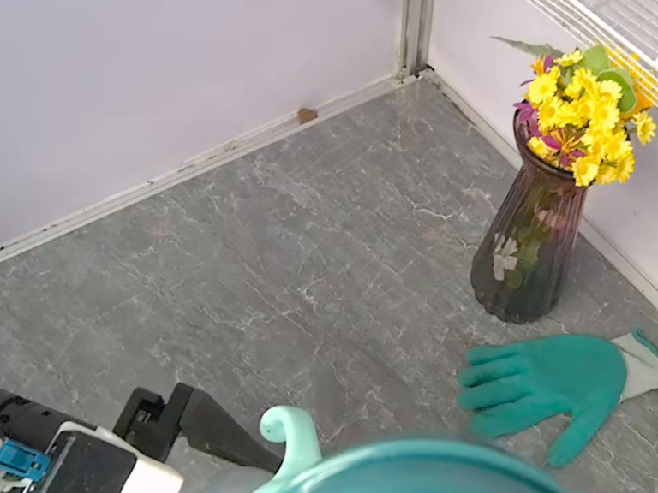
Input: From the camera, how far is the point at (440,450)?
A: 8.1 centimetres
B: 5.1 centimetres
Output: A
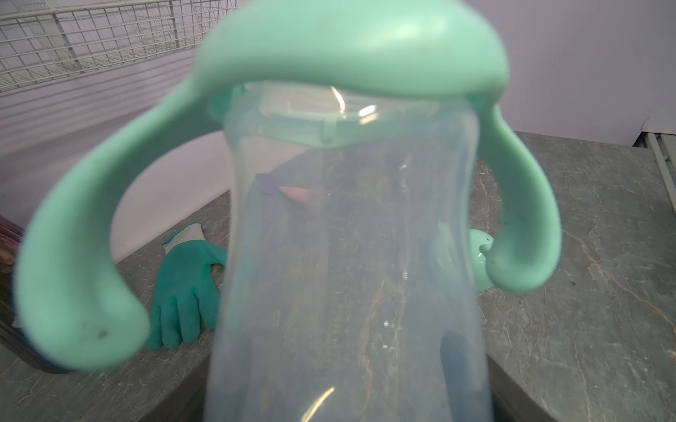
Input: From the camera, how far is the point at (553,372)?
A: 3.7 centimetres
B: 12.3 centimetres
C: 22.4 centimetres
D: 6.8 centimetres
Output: C
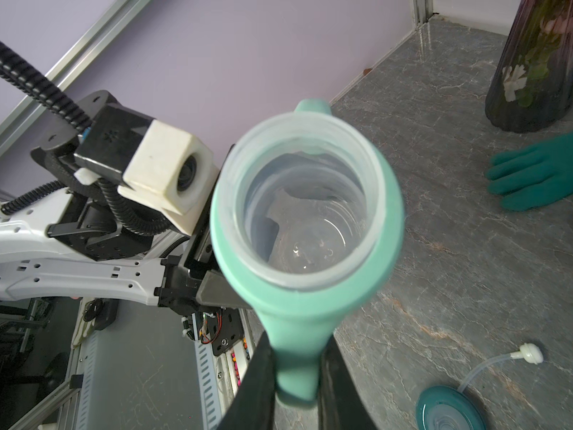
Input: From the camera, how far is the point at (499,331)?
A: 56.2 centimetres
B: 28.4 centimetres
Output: B
